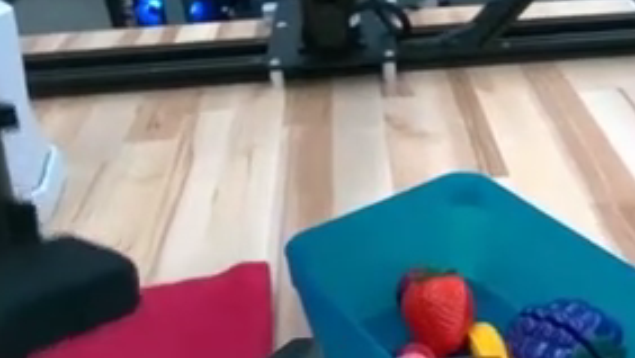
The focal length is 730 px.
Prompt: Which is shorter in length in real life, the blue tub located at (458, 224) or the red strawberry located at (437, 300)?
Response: The red strawberry

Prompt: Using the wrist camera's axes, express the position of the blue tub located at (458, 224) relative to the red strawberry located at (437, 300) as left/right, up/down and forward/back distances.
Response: Right: 13 mm, then up: 41 mm, then forward: 52 mm

